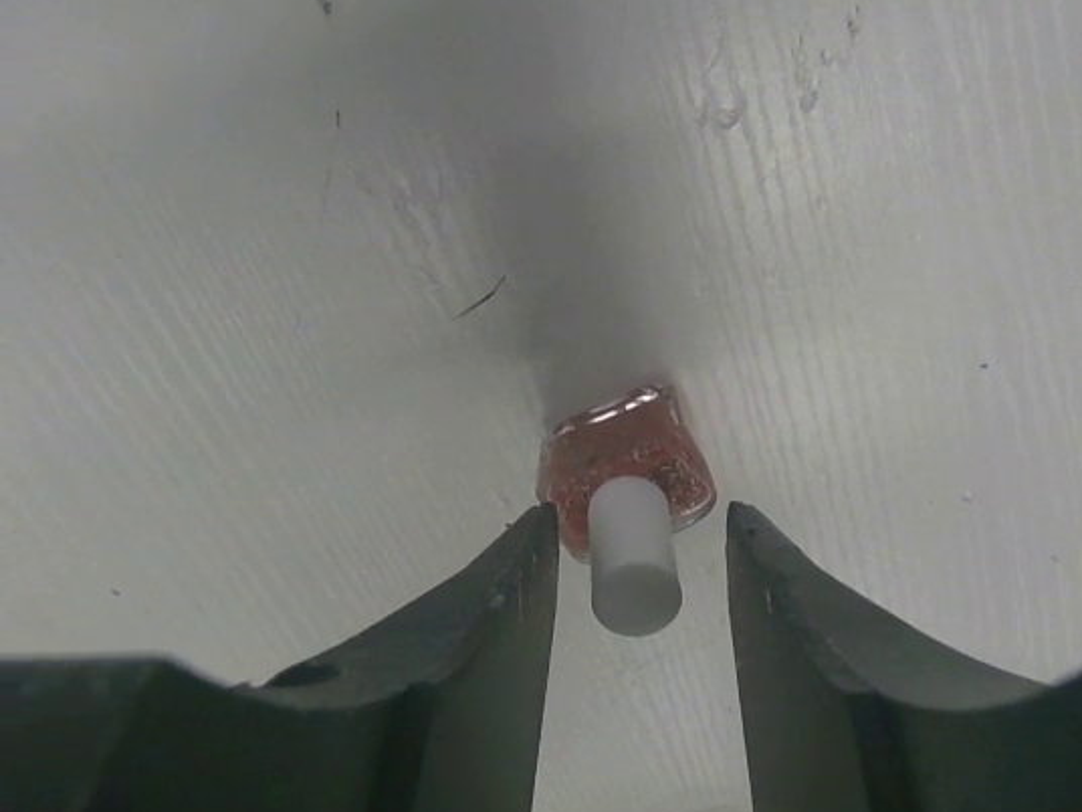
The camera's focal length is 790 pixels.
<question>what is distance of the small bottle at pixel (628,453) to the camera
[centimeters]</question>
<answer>16.8</answer>
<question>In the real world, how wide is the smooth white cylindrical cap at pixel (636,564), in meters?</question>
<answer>0.015</answer>
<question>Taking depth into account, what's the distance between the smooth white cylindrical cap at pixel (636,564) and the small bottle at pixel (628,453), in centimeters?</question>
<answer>3.6</answer>
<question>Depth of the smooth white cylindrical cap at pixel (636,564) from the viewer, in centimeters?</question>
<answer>13.6</answer>
